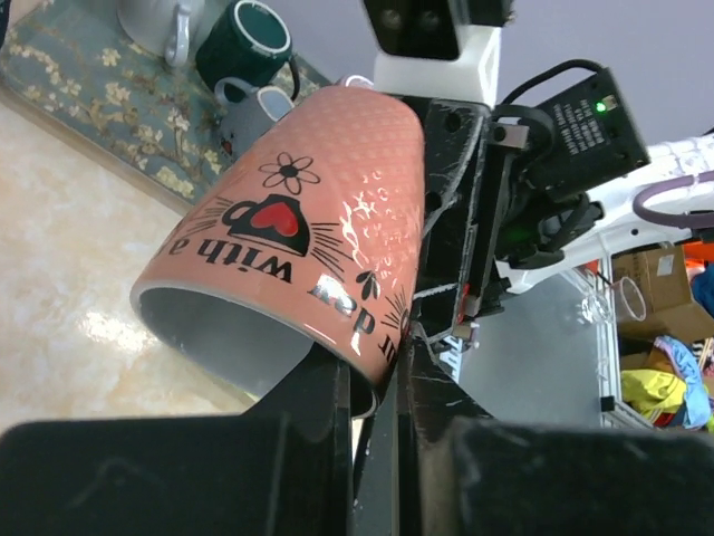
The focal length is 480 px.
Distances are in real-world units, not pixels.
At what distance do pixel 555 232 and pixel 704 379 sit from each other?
323.7 cm

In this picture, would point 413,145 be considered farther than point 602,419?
No

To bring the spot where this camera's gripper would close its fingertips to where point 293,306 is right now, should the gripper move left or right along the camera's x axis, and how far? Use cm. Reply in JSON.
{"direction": "left", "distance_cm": 1.8}

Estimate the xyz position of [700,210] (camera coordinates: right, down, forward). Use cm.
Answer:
(28.4, -4.8, 38.6)

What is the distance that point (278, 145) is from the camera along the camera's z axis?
0.454 feet

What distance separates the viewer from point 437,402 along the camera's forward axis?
83mm

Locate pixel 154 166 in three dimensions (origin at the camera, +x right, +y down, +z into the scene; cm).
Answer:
(-20.7, -10.4, 50.0)

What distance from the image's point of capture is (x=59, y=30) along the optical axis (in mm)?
485

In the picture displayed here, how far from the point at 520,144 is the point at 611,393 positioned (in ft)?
2.886

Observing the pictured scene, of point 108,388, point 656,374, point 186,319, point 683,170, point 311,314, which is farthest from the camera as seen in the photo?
point 656,374

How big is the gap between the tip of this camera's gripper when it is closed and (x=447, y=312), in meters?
0.074

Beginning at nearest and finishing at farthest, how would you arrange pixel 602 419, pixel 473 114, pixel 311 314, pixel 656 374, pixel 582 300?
pixel 311 314, pixel 473 114, pixel 602 419, pixel 582 300, pixel 656 374

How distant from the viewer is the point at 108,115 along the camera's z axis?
1.599 ft

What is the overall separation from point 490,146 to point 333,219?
111mm

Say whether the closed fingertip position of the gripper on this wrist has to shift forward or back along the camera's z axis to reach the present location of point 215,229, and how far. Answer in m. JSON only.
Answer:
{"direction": "back", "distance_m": 0.033}

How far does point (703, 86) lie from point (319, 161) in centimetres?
76.9

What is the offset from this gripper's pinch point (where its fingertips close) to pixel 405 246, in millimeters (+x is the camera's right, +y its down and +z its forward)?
(8, -25, -17)

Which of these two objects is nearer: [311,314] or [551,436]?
[551,436]

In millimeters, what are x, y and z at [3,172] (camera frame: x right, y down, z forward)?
(-302, -82, 418)

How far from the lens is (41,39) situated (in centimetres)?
47.1

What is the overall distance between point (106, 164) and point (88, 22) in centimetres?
16.2

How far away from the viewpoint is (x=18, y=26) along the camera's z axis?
0.450m

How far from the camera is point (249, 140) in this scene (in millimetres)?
523

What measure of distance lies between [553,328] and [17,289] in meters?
0.803

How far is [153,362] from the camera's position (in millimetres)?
441

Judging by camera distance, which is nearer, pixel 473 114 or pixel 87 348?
pixel 473 114

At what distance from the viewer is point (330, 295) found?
0.355 feet
